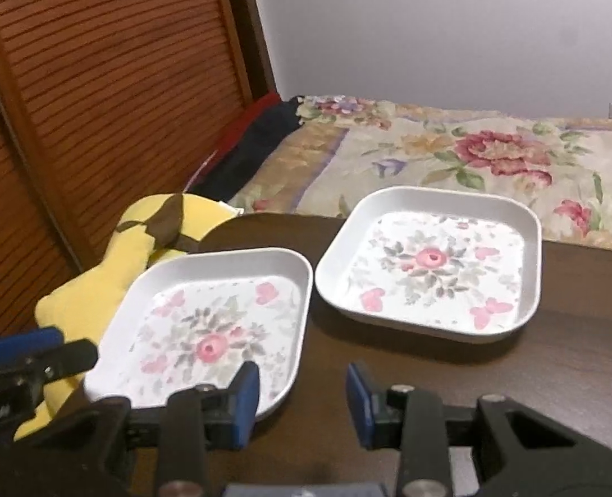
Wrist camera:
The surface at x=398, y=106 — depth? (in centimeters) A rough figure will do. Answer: 131 centimetres
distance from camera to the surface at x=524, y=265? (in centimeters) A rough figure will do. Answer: 27 centimetres
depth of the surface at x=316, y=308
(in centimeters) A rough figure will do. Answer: 29 centimetres
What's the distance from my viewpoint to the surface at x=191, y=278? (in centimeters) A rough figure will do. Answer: 33 centimetres
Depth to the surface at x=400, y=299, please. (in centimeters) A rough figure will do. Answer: 27 centimetres
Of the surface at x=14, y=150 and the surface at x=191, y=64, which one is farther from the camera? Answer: the surface at x=191, y=64
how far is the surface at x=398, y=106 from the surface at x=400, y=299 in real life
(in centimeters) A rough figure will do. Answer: 119 centimetres
